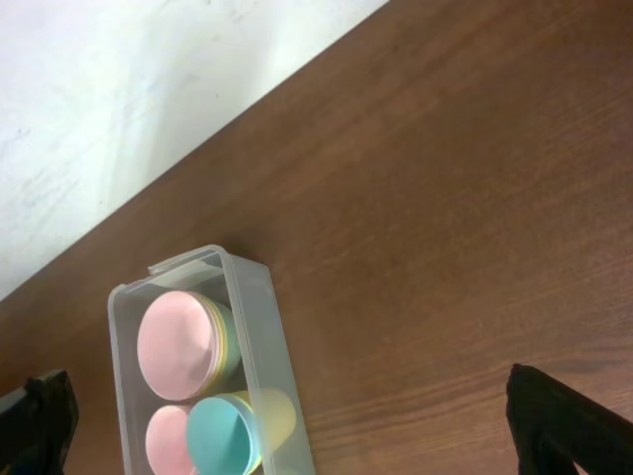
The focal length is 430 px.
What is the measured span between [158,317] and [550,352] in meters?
0.397

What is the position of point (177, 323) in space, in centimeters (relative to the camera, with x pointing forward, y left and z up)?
(48.5, 16.2, -10.0)

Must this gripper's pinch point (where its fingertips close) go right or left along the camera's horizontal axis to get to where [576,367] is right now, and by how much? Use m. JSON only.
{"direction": "right", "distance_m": 0.216}

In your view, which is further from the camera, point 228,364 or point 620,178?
point 228,364

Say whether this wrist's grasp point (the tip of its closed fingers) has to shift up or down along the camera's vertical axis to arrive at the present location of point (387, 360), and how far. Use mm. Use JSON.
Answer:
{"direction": "down", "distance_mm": 87}

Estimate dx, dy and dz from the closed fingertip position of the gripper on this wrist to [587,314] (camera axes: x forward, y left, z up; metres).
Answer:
(0.267, -0.226, -0.028)

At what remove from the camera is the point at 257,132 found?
553mm

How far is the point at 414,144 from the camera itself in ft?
1.480

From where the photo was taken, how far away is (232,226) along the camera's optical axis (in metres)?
0.548

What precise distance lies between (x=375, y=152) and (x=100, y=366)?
0.513 meters

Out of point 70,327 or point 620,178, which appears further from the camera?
point 70,327

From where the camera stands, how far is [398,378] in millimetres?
422

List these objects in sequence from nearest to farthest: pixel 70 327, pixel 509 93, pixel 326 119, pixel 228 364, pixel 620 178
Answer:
pixel 620 178 < pixel 509 93 < pixel 228 364 < pixel 326 119 < pixel 70 327

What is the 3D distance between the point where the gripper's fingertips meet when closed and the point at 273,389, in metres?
0.352

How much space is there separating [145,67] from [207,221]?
0.675ft

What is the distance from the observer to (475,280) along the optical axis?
0.404m

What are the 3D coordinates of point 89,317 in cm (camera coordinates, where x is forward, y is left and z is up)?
(65.8, 36.6, -12.9)

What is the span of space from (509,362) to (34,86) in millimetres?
527

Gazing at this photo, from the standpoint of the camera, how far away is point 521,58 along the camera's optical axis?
41.6 cm

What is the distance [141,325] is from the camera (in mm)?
495

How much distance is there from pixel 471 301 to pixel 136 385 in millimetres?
379

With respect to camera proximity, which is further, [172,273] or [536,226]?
[172,273]

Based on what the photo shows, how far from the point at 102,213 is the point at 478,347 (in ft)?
1.883

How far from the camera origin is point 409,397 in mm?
415

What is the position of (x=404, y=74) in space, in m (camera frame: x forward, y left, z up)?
(0.469, -0.094, 0.176)

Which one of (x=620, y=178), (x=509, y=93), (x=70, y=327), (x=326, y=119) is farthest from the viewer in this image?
(x=70, y=327)

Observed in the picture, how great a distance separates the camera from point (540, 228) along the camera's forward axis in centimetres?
38.7
